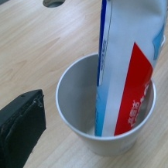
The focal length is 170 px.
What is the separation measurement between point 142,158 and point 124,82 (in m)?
0.12

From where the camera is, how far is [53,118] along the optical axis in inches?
9.01

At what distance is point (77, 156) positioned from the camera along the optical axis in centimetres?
19.8

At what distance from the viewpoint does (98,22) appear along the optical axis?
0.32 m

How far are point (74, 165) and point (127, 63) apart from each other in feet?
0.46

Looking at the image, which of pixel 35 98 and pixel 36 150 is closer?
pixel 35 98

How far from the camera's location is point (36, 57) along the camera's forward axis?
0.29 metres

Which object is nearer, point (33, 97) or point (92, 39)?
point (33, 97)

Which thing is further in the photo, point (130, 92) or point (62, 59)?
point (62, 59)

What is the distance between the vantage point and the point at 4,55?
30.6 cm

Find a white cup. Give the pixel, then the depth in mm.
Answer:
(74, 95), 160 mm

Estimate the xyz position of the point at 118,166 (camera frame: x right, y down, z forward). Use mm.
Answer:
(39, 93, 184)

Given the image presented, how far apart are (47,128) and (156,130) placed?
0.14 meters

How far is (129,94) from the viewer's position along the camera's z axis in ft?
0.40

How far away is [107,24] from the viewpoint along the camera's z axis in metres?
0.11

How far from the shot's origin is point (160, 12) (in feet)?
0.28

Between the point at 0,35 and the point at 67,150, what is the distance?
0.26 m

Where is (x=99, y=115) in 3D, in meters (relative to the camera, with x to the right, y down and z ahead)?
(0.014, 0.028, 0.147)
